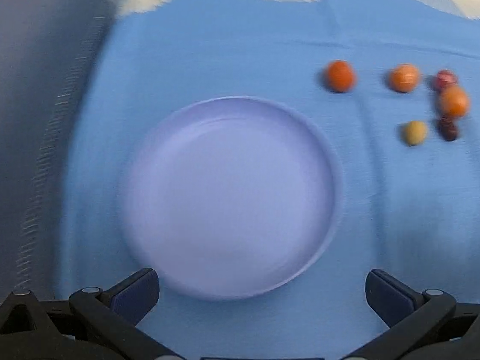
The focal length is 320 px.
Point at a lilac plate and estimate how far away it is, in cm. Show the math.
Position in the image: (232, 197)
Edges: (122, 198), (341, 198)
Size in the image = 341 - 122 = 219 px
Real size ≈ 19.7 cm
Depth = focal length · real size / size in the image = 320 · 19.7 / 219 = 28.8 cm
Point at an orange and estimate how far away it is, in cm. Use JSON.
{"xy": [453, 100], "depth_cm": 31.4}
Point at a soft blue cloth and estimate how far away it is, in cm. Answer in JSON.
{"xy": [448, 216], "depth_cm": 27.8}
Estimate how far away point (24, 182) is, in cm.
23.9
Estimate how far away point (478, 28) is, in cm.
40.5
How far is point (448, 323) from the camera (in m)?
0.079
